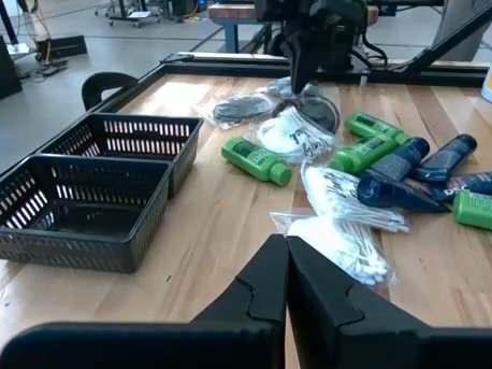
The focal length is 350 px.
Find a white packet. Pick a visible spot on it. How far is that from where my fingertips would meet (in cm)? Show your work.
Where the fingertips would meet: at (283, 257), depth ≈ 11.0 cm
White packet: at (338, 237), depth ≈ 30.4 cm
Forward = object depth − fingertip depth = 30.4 − 11.0 = 19.4 cm
Right of the fingertips ≈ 6.6 cm
Down from the fingertips ≈ 1.7 cm
Straight-line distance = √(forward² + right² + down²) = √(19.4² + 6.6² + 1.7²) = 20.6 cm
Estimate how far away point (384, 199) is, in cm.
33.5
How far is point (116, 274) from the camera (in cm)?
30.3
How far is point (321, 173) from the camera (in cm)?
36.4
